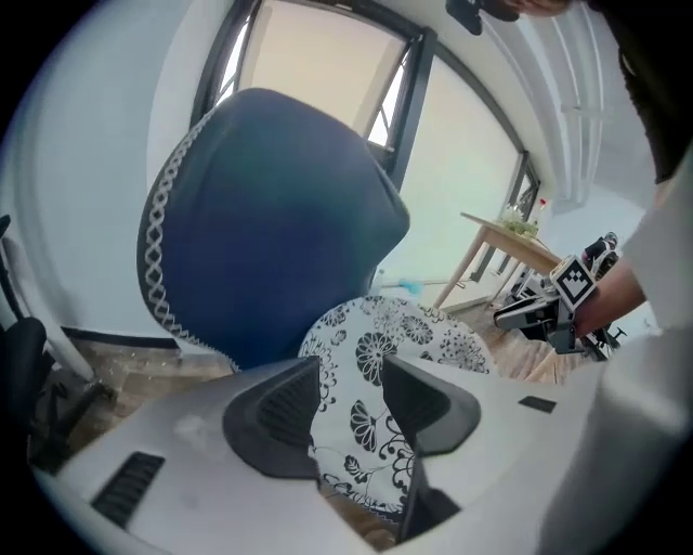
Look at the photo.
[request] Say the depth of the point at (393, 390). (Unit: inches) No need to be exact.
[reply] 3 inches
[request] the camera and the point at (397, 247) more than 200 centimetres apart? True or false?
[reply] false
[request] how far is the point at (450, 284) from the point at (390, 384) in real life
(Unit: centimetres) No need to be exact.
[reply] 89 centimetres
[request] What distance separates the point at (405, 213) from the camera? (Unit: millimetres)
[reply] 352 millimetres
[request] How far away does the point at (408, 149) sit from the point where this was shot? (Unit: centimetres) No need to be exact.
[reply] 64 centimetres
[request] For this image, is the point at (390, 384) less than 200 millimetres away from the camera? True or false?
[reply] true
